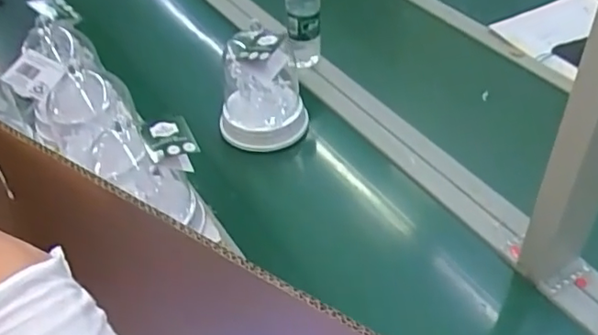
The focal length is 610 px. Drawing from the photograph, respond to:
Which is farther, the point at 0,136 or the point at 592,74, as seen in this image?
the point at 592,74

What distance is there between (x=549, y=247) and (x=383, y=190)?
1.101 ft

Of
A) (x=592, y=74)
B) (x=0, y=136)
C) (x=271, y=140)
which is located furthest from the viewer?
(x=271, y=140)

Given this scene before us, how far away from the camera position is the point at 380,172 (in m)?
1.047

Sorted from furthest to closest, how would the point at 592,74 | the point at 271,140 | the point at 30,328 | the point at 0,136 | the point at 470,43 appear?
the point at 470,43 > the point at 271,140 > the point at 592,74 > the point at 0,136 > the point at 30,328

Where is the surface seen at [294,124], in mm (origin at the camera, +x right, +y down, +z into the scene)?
(-7, -73, 1030)

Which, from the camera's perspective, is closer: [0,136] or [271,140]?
[0,136]

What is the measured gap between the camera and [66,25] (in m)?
1.055

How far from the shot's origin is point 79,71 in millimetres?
928

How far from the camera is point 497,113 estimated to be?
1.384 meters

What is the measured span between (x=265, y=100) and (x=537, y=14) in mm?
718

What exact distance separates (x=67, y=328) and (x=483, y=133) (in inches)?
51.95

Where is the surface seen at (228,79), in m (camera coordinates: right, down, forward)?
(-0.125, -0.157, 1.076)

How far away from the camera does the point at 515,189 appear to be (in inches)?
59.13

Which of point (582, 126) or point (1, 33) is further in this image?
point (1, 33)

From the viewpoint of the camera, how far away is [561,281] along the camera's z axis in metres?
0.818

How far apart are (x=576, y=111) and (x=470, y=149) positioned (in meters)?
0.897

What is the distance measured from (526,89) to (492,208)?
1.435 feet

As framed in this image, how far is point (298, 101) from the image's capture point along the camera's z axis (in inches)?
42.15

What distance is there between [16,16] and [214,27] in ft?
1.412

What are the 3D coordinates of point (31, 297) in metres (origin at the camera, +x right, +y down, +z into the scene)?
(-0.126, 0.061, 0.286)

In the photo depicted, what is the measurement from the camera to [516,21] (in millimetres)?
1343

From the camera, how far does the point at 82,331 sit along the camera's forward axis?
29.5 cm
